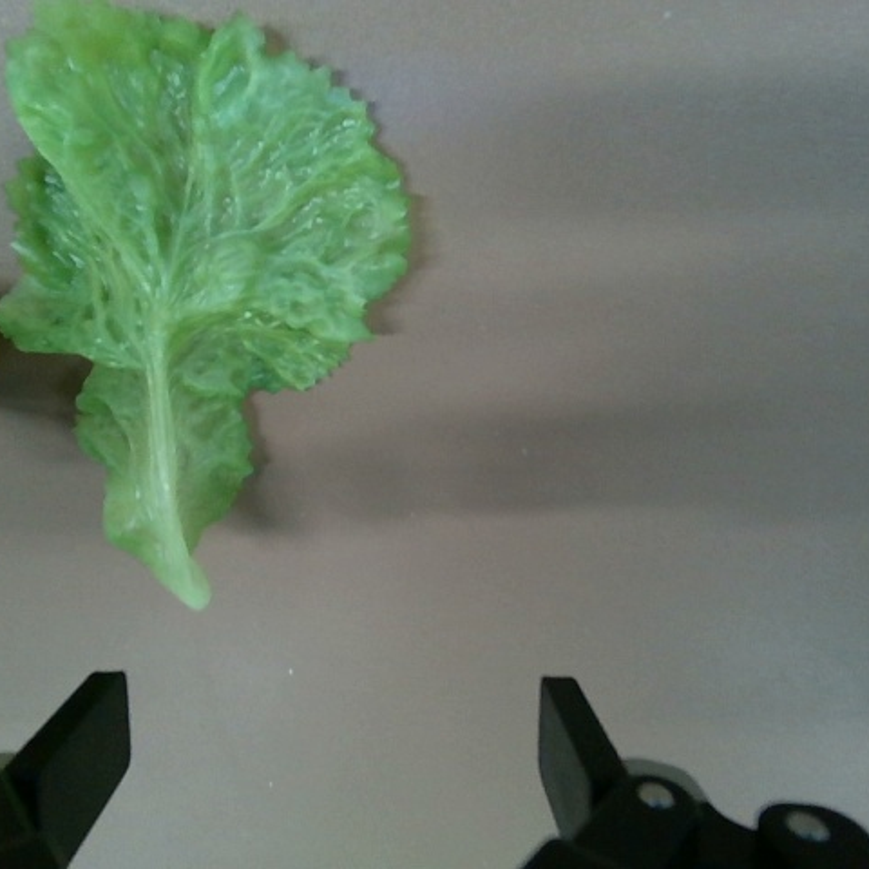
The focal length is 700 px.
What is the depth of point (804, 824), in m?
0.095
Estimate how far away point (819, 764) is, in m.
0.309
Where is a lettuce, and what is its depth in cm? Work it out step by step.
Pixel: (207, 200)
Opposite edges: (10, 186), (323, 376)
Apparent size = √((323 - 10)² + (376 - 186)²) = 366 px
Actual size ≈ 10.9 cm
Distance = focal length × actual size / apparent size = 700 × 10.9 / 366 = 20.8 cm
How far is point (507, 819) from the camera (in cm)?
34.5
